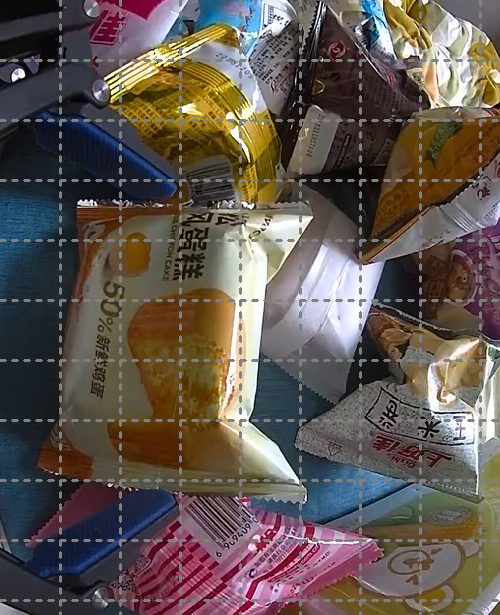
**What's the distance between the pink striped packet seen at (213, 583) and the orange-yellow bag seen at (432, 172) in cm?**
18.6 cm.

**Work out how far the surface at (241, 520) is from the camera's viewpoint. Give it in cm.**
9.4 cm.

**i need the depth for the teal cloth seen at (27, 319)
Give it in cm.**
12.4 cm.

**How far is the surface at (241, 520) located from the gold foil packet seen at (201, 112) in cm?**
13.7 cm.

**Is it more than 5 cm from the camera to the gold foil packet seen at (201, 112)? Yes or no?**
Yes.

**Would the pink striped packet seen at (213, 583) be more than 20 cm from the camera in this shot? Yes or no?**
No.

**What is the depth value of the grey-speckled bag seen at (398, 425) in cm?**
14.8 cm.

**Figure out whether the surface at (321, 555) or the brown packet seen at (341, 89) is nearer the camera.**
The surface at (321, 555).

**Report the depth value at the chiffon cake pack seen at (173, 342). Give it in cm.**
9.8 cm.

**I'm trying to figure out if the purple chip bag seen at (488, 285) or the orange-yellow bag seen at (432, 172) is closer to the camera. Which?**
The orange-yellow bag.

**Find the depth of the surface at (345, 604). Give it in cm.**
9.4 cm.

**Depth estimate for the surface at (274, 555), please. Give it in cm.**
9.1 cm.

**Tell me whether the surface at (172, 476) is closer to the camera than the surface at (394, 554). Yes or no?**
Yes.

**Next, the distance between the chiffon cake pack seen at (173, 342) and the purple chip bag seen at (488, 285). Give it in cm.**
18.3 cm.

